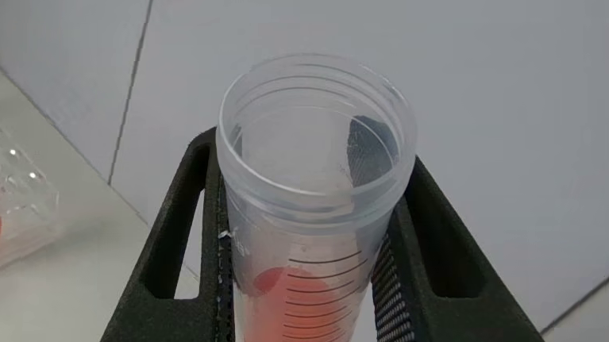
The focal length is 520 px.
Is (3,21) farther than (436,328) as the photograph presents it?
Yes

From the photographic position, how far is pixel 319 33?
0.367m

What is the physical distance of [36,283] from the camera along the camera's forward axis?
46.1 centimetres

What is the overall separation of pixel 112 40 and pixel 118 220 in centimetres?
19.4

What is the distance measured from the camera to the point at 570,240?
315 mm

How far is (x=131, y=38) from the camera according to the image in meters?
0.487

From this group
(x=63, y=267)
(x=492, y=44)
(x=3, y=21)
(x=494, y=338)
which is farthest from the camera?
(x=3, y=21)

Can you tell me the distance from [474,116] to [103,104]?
1.292ft

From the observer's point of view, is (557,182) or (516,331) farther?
(557,182)

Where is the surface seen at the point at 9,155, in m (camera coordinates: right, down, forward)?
(-0.337, -0.018, 0.557)

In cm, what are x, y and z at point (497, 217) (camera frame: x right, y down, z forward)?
(11.9, 2.9, 33.5)

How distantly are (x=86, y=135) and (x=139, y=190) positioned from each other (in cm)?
10.2

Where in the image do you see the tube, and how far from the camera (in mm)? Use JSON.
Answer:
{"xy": [309, 251], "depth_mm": 98}

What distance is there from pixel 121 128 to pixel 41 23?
170 millimetres

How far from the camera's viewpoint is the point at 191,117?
47.0 centimetres

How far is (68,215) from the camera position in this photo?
0.534 meters

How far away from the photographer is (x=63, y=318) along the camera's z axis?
0.448 m

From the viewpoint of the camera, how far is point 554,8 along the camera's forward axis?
0.283m
